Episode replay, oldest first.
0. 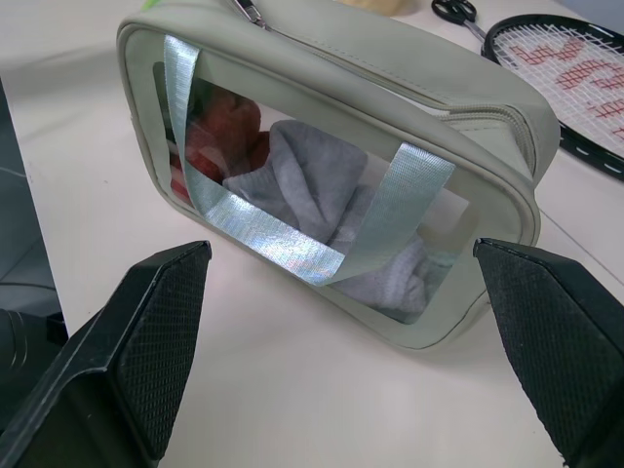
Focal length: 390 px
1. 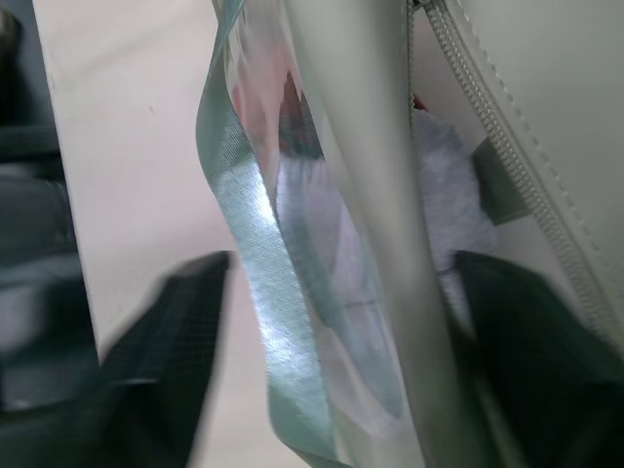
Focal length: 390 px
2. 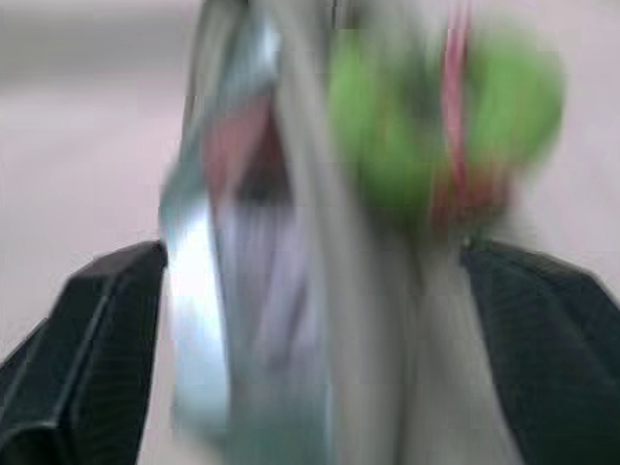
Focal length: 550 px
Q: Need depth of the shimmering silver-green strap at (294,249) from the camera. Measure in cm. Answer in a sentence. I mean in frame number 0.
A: The camera is 22.8 cm from the shimmering silver-green strap at (294,249).
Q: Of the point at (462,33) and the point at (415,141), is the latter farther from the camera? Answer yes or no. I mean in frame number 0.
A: No
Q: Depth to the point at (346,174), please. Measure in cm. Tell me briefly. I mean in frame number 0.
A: Close to 25.9 cm.
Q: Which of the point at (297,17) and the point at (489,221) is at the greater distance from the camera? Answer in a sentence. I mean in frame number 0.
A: My answer is the point at (297,17).
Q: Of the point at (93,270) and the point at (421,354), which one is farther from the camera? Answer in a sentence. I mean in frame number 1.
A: The point at (93,270) is farther.
